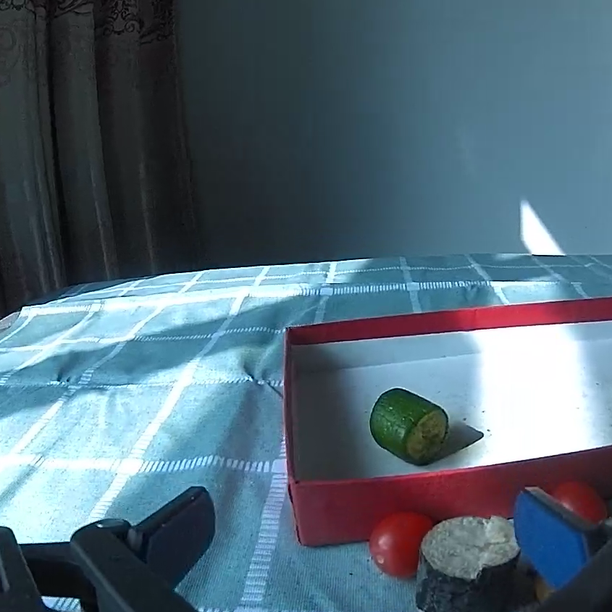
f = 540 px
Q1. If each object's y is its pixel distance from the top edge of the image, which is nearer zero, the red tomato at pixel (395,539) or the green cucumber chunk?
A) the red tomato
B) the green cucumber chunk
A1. B)

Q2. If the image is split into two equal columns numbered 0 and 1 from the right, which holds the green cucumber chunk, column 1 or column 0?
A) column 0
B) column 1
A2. A)

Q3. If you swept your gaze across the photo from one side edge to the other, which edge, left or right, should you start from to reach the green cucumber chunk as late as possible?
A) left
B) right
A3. A)

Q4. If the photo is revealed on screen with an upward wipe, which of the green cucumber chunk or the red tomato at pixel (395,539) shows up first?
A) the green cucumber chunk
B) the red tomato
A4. B)

